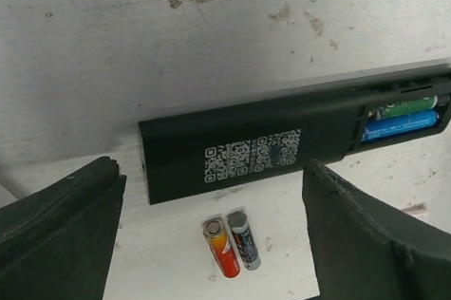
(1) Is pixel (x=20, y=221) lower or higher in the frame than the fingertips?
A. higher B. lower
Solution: B
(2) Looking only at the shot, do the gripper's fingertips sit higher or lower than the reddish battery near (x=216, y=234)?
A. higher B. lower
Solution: A
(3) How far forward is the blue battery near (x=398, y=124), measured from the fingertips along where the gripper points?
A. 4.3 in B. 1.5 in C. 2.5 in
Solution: B
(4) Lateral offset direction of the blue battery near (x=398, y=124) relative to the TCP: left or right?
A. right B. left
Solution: A
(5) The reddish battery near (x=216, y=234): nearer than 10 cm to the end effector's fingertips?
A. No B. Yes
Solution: B
